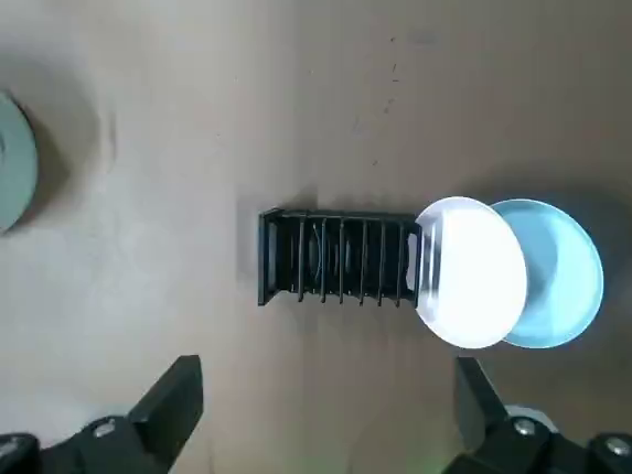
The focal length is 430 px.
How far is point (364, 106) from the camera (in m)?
0.595
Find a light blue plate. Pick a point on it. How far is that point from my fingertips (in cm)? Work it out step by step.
Where the fingertips would meet: at (331, 360), depth ≈ 15.6 cm
Light blue plate: at (565, 269), depth ≈ 51.4 cm
Forward = object depth − fingertip depth = 51.4 − 15.6 = 35.8 cm
Right of the fingertips ≈ 26.3 cm
Down from the fingertips ≈ 1.6 cm
Distance = √(forward² + right² + down²) = √(35.8² + 26.3² + 1.6²) = 44.5 cm
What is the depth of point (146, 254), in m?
0.631
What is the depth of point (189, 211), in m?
0.621
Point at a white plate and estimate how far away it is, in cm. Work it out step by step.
Location: (471, 272)
Opposite edges: (472, 200), (472, 347)
Apparent size = 347 − 200 = 147 px
Physical size ≈ 17.9 cm
Depth = focal length × physical size / apparent size = 430 × 17.9 / 147 = 52.4 cm
